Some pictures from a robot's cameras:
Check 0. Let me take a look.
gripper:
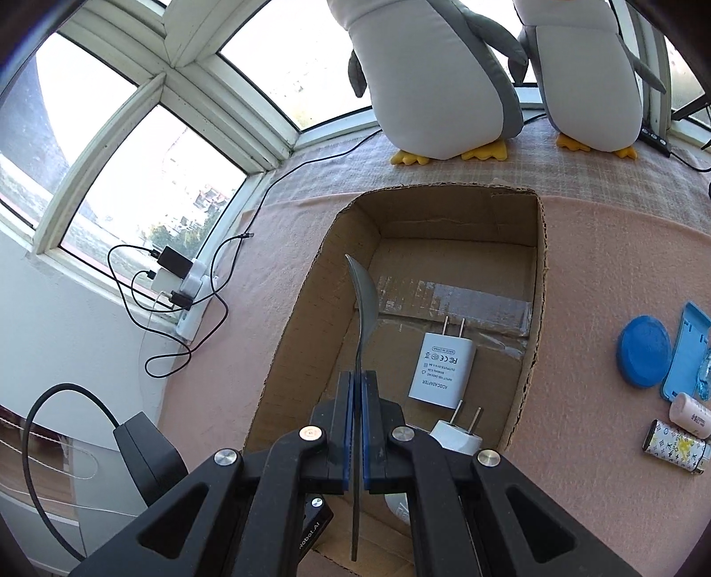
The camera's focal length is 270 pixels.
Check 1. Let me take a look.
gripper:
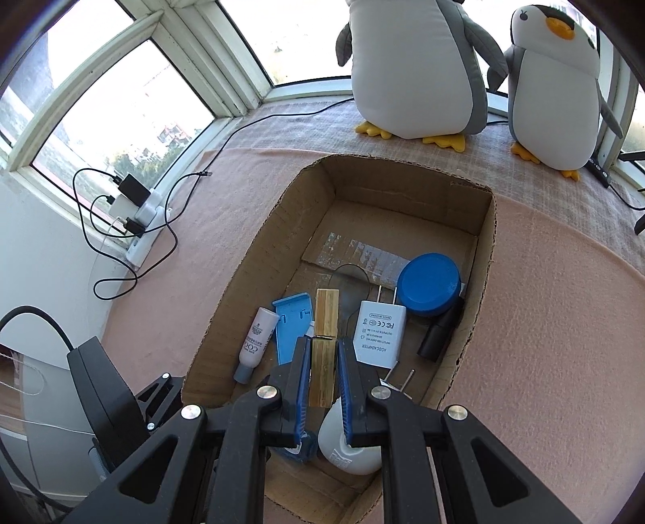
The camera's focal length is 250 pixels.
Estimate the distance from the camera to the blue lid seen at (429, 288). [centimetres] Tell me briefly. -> About 16.8 cm from the camera.
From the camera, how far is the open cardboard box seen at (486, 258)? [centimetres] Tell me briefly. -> Roughly 13.5 cm from the viewpoint.
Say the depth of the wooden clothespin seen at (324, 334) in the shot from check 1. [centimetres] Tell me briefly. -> Estimated at 11.7 cm.
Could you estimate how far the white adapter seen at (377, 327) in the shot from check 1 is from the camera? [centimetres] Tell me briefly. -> It's about 17.4 cm away.
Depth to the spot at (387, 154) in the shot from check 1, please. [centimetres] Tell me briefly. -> Approximately 27.3 cm.
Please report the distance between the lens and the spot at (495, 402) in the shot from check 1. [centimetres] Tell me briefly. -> It's roughly 14.1 cm from the lens.
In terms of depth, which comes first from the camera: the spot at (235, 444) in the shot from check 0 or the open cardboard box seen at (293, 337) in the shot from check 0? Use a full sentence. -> The open cardboard box seen at (293, 337) in the shot from check 0 is in front.
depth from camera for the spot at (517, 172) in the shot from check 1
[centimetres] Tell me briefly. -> It's 20.2 cm away.
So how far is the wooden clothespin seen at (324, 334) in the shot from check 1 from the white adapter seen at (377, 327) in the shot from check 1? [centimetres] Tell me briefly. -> I'd say 6.9 cm.
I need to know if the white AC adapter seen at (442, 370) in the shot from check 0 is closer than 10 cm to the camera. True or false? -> false
